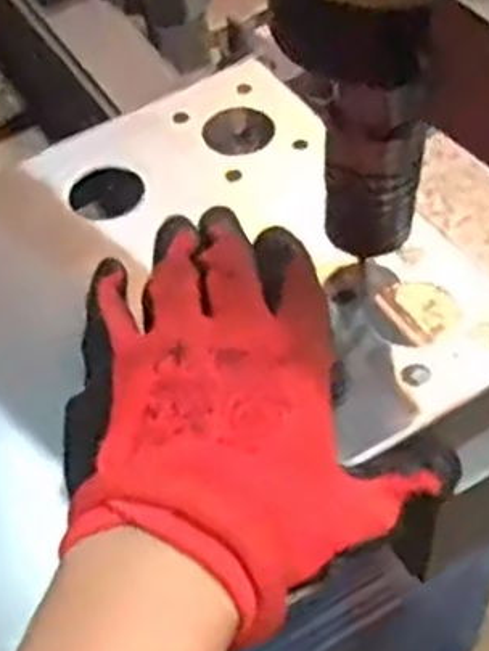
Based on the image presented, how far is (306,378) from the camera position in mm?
327

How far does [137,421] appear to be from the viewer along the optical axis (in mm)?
309

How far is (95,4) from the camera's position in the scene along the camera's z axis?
1.922 feet

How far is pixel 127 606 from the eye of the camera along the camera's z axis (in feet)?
0.883

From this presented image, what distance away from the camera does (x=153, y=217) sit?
0.419 meters

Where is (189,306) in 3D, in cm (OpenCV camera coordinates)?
(-1.9, -0.6, 34.3)

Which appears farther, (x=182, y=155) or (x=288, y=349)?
(x=182, y=155)

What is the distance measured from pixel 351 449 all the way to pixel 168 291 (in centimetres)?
8.2

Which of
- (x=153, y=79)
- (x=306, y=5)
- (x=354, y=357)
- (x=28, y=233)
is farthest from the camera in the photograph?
(x=153, y=79)

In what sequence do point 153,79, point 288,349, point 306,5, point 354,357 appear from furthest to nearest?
point 153,79 > point 354,357 > point 288,349 > point 306,5

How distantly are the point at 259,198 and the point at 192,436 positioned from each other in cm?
15.5

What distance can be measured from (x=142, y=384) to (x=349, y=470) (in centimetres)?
7.3

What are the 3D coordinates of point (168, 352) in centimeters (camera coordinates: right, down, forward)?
(-2.5, 0.9, 32.7)

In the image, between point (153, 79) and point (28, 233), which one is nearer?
point (28, 233)

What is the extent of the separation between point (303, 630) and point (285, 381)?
2.805 ft

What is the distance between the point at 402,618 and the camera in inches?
44.45

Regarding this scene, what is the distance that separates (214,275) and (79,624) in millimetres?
136

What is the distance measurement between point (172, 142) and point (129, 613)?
236 mm

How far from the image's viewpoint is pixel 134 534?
0.279 metres

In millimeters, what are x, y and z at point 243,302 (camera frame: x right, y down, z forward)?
(-1, -8, 346)

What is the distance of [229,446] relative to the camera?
0.299 m

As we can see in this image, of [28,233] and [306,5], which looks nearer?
[306,5]

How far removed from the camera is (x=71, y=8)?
583 millimetres
